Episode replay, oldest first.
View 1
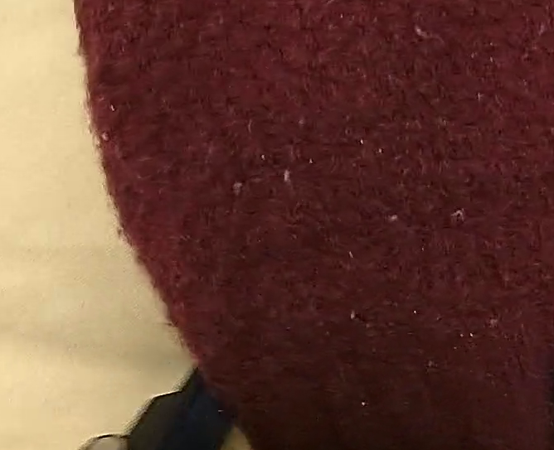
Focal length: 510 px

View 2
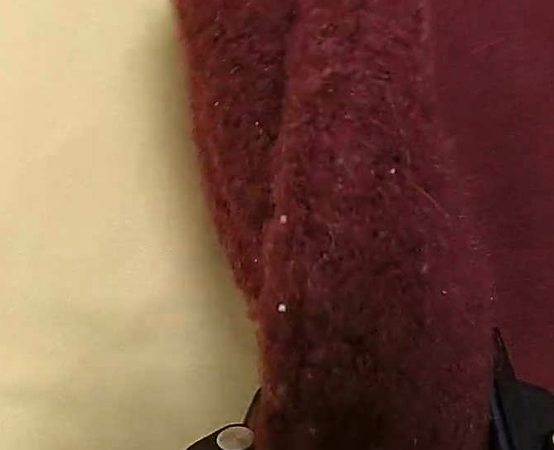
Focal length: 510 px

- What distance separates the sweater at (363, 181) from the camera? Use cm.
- 8.4 cm
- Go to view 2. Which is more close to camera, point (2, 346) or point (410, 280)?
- point (410, 280)
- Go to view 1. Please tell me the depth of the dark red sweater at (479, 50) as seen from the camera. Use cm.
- 8.3 cm
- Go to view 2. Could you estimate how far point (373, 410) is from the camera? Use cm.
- 7.3 cm
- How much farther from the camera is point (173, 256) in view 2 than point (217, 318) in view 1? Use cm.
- 7.9 cm
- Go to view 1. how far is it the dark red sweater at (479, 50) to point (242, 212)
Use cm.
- 5.1 cm
